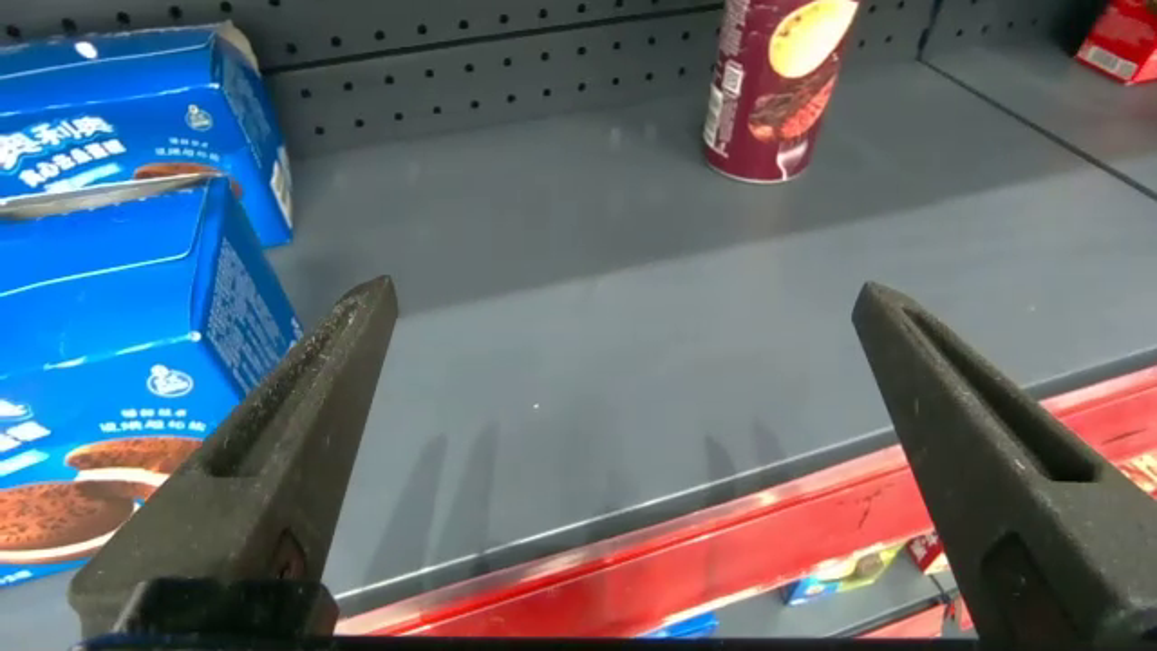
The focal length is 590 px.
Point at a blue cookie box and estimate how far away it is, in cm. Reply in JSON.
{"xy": [150, 326], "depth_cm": 14.4}
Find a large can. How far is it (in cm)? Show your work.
Position in the image: (781, 35)
Endpoints: (715, 72), (828, 97)
Apparent span = √((828 - 715)² + (97 - 72)²) = 116 px
True span ≈ 5.8 cm
Depth = focal length · true span / apparent span = 590 · 5.8 / 116 = 29.5 cm
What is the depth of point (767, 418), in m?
0.228
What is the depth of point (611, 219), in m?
0.308
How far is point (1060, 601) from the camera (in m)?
0.071
